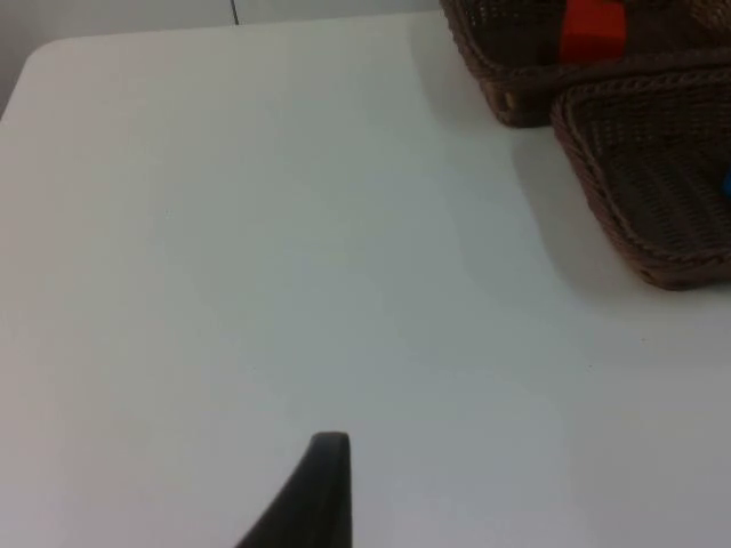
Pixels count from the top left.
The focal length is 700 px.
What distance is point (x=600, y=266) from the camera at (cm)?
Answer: 51.4 centimetres
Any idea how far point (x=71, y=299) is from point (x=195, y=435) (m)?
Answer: 0.155 metres
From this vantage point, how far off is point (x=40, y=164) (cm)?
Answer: 60.9 centimetres
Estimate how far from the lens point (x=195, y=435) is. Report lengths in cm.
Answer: 43.7 centimetres
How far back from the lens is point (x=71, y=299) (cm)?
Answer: 51.1 centimetres
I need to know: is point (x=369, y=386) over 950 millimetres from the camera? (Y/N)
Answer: N
